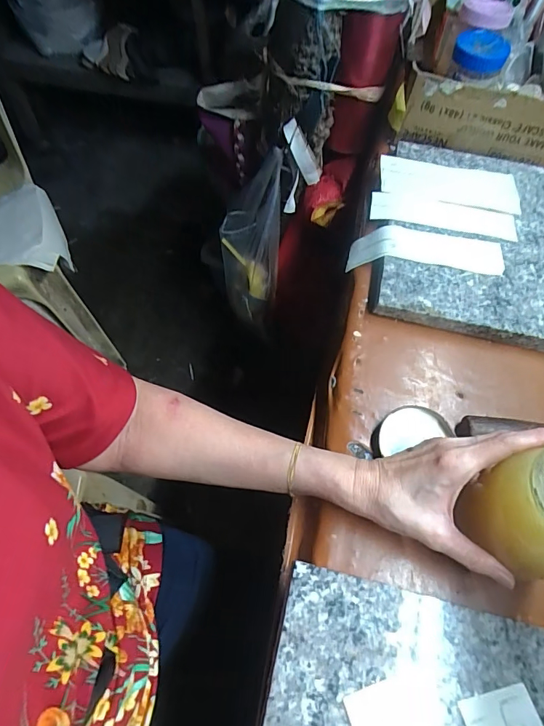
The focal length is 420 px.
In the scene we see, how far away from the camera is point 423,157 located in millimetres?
568

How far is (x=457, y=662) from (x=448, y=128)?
59.3 centimetres

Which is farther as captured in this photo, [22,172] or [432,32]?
[22,172]

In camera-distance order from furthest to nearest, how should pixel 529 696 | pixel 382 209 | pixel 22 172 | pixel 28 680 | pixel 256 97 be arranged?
pixel 22 172, pixel 256 97, pixel 382 209, pixel 529 696, pixel 28 680

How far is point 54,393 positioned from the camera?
27.0cm

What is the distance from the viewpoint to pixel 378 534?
1.149ft

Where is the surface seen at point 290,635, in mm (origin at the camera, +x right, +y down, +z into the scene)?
(13, 192, 293)

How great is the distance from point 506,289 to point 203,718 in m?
0.59

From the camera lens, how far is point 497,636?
29.8cm

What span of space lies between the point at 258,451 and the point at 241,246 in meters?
0.51

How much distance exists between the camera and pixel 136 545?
1.502ft

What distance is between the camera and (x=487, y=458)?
0.30 metres

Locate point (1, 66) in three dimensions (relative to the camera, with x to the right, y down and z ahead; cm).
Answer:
(-79.0, -86.6, 121.4)

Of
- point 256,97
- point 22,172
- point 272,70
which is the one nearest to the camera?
point 272,70

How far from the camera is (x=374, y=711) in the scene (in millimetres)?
272

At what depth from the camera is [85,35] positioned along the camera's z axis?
1274 mm

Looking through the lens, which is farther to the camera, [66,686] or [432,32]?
[432,32]

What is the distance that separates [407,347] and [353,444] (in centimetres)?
13.0

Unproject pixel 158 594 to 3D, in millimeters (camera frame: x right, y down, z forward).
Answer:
(-118, 242, 434)

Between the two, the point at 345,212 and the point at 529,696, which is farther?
the point at 345,212

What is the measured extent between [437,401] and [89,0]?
151.9 centimetres

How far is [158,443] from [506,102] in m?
0.57

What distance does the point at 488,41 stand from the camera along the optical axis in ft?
1.87
